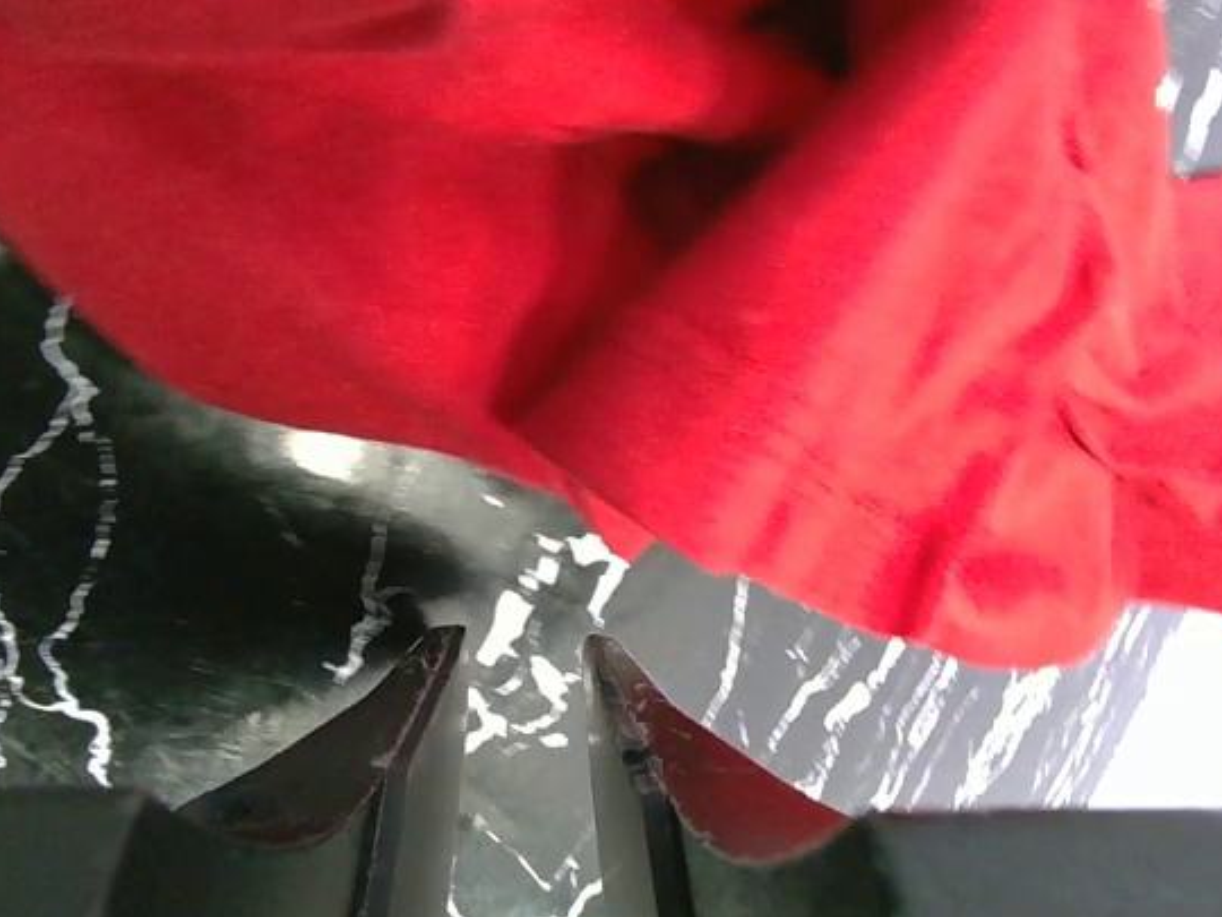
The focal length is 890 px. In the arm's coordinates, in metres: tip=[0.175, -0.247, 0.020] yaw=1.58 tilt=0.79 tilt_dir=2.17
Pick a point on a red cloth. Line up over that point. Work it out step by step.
Red cloth: at (881, 336)
Spot straight below the gripper: (474, 630)
Gap right in the picture ≈ 0.041 m
Gap up in the picture ≈ 0.056 m
Picture right, in the arm's axes = (cos(yaw), sin(yaw)) = (cos(1.58), sin(1.58)) = (-0.009, 1.000)
Picture up, in the arm's axes = (-sin(yaw), cos(yaw)) = (-1.000, -0.009)
Move = gap right · picture right + gap up · picture up = 0.041 · (-0.009, 1.000) + 0.056 · (-1.000, -0.009) = (-0.056, 0.040) m
New position = tip + move = (0.175, -0.247) + (-0.056, 0.040) = (0.119, -0.207) m
Distance to move = √((-0.056)² + 0.040²) = 0.069 m
Lined up to begin with (within 0.02 m)? 0.069 ≥ 0.02, so no
